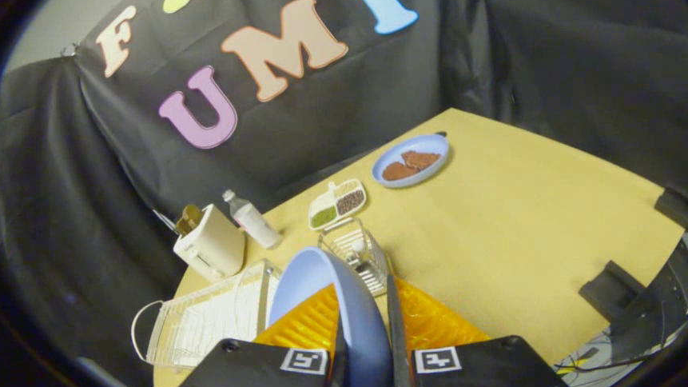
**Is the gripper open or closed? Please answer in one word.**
Closed

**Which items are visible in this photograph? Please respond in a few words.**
Toaster, bottle, divided dish, plates, wire racks, letters, gripper

**Less than 6 cm from the camera: is that where the light blue plate at pixel x=367, y=342 is?**
no

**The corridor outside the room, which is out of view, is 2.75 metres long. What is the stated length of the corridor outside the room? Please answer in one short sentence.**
The corridor is stated to be 2.75 metres long.

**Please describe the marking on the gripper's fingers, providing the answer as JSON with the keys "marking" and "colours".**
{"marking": "square fiducial tags", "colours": ["black", "white"]}

